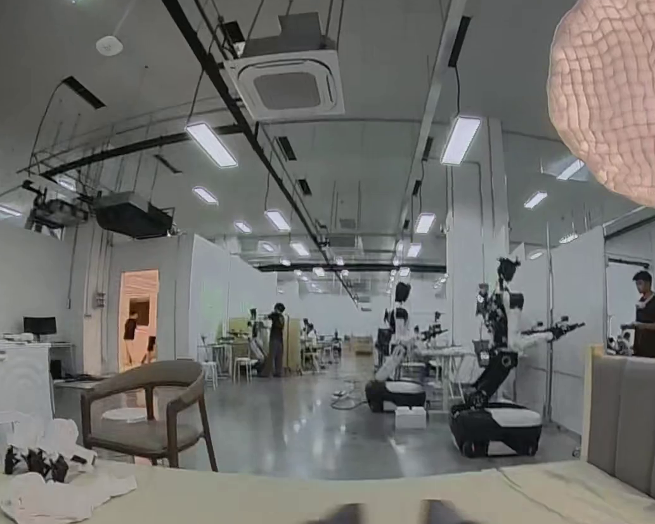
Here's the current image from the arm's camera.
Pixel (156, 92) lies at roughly 5.36 meters from the camera.
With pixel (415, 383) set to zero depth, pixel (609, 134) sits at -2.96 meters.
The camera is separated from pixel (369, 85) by 5.71 meters.
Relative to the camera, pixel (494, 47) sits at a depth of 4.33 meters.
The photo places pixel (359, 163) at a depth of 7.93 meters.
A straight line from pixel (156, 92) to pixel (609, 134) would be 6.30 meters long.
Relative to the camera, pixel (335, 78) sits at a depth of 3.28 meters.
